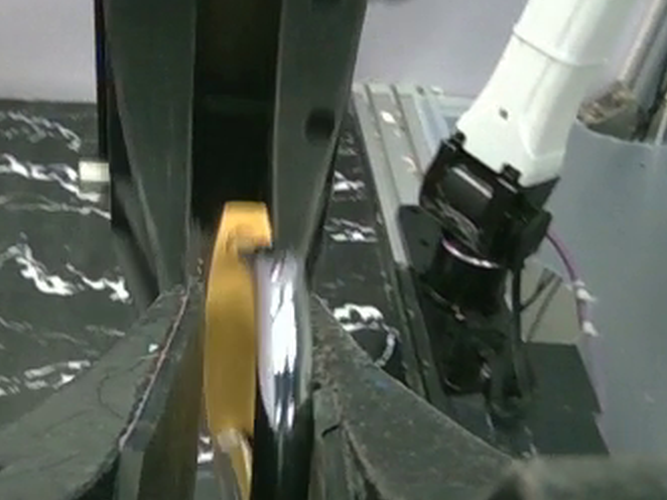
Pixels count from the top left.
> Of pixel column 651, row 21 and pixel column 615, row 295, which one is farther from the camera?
pixel column 651, row 21
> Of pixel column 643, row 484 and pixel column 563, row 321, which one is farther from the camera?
pixel column 563, row 321
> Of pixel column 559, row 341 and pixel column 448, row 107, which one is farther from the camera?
pixel column 448, row 107
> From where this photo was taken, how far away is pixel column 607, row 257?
~786 mm
